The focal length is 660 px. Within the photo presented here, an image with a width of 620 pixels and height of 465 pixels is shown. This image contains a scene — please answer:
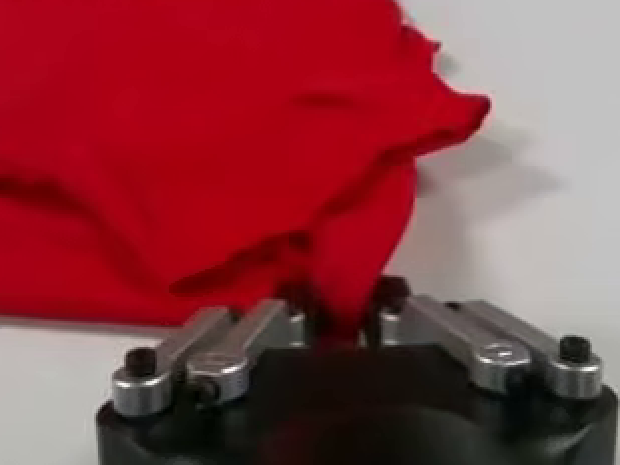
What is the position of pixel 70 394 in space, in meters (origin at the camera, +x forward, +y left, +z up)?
(0.204, 0.070, -0.047)

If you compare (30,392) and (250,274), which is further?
(250,274)

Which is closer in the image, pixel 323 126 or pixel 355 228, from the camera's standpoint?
pixel 355 228

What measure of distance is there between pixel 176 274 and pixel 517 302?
117 mm

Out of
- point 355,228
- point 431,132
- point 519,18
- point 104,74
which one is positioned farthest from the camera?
point 519,18

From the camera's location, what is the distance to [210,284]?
234 mm

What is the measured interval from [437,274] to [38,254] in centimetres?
14.3

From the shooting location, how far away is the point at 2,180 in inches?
10.92

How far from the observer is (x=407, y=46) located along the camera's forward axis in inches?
14.24

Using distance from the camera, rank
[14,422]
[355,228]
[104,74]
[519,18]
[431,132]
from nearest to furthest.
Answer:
[14,422], [355,228], [431,132], [104,74], [519,18]

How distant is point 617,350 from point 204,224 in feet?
0.49

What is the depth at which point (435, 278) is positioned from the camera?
23.4 centimetres

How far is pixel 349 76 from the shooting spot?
33.0 centimetres

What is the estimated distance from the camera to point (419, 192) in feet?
0.89

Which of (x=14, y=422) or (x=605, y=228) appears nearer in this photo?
(x=14, y=422)

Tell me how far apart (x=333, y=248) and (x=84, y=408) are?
97 mm

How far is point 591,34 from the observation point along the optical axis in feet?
1.24

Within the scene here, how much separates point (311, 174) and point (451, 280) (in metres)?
0.07

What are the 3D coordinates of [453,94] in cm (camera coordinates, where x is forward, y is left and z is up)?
(30.9, -6.9, 6.6)

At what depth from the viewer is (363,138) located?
286mm

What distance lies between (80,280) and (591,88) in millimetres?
262

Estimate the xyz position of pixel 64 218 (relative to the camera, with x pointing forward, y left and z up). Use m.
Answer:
(0.260, 0.093, 0.006)

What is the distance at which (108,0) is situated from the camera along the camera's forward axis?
41.3cm
